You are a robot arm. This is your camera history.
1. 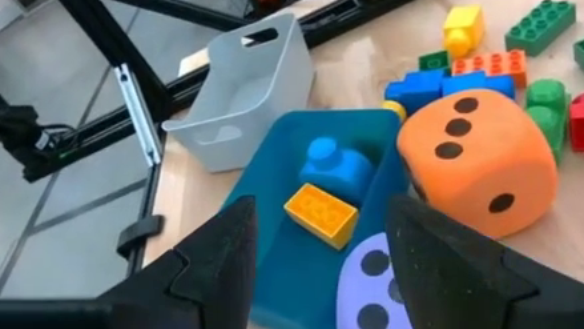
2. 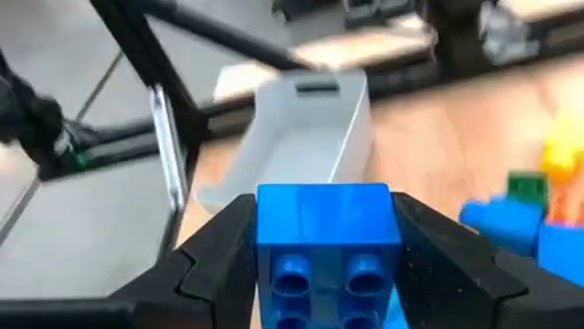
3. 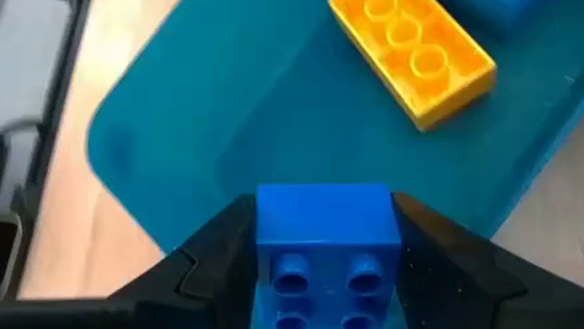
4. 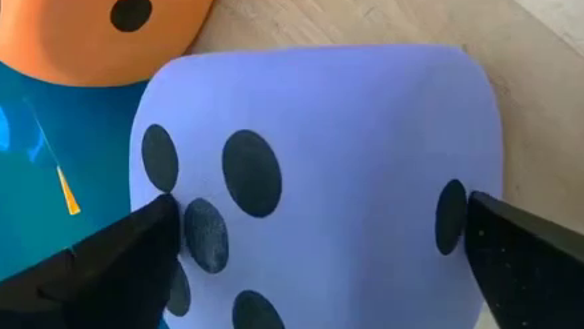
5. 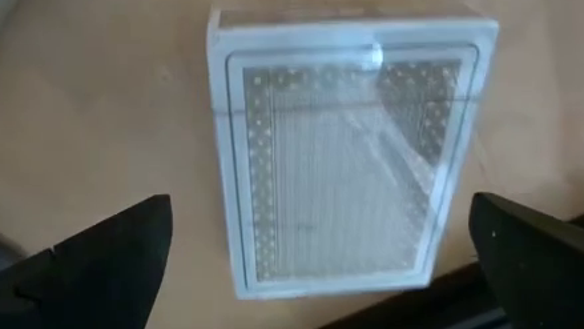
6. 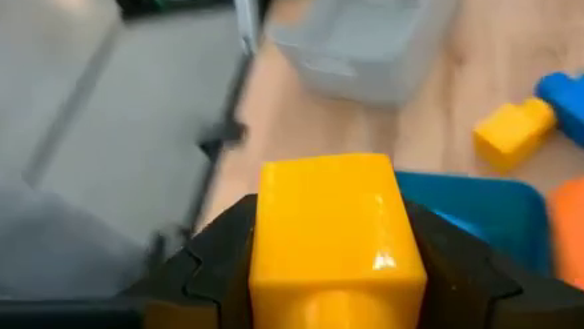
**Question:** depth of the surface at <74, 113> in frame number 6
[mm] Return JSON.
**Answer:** {"result_mm": 2026}

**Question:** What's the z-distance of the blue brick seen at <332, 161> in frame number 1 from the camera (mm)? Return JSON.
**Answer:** {"result_mm": 355}

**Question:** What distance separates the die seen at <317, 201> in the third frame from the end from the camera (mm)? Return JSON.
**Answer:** {"result_mm": 77}

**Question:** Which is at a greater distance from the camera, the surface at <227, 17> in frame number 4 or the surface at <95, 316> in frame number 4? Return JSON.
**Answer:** {"result": "surface at <227, 17> in frame number 4"}

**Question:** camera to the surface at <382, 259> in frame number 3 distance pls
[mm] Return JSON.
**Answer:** {"result_mm": 91}

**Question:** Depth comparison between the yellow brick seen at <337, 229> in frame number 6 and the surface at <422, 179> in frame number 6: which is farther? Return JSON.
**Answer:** {"result": "surface at <422, 179> in frame number 6"}

